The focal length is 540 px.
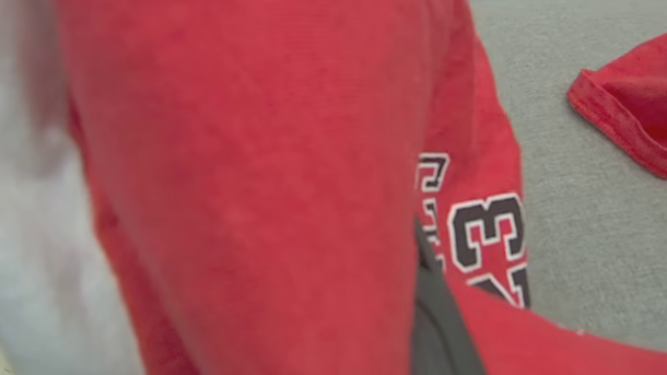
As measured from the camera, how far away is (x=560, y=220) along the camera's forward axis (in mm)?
252

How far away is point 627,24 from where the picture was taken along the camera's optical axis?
14.60 inches

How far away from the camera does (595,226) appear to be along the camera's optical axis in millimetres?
246

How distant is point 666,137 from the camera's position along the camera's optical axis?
0.26 meters

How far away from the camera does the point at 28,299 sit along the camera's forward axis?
6.9 centimetres

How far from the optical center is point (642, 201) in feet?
0.82

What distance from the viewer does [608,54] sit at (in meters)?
0.34

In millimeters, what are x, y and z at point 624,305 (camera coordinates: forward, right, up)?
(218, 121, -49)

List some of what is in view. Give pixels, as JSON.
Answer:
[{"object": "cloth", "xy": [235, 100]}]

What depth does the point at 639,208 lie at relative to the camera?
0.25 meters

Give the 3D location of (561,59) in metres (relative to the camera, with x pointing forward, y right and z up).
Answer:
(0.340, 0.149, 0.084)
